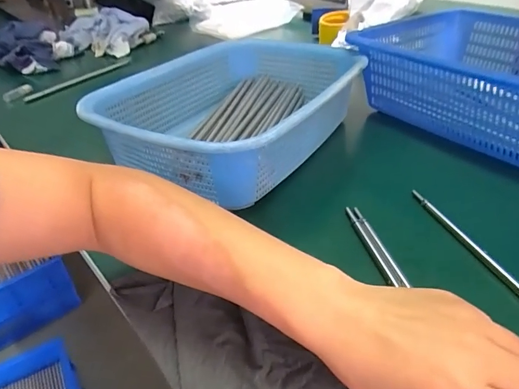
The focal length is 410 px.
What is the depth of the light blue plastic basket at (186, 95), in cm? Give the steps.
Edge pixels: (113, 159), (367, 62)
Real size ≈ 35.0 cm
Size in the image = √((367 - 113)² + (159 - 62)²) = 272 px
Depth = focal length · real size / size in the image = 410 · 35.0 / 272 = 52.8 cm
